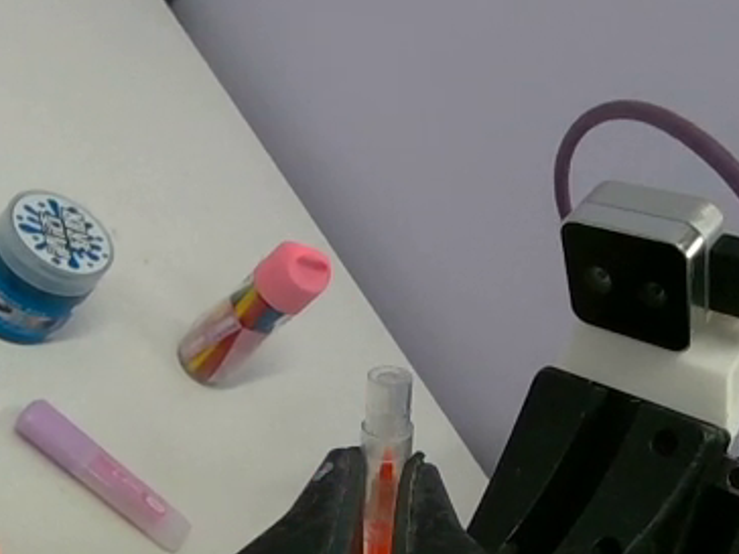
the pink-capped bottle at pixel column 291, row 274 span across	35 mm
camera-nearest of the purple marker and the pink-capped bottle at pixel column 291, row 274	the purple marker
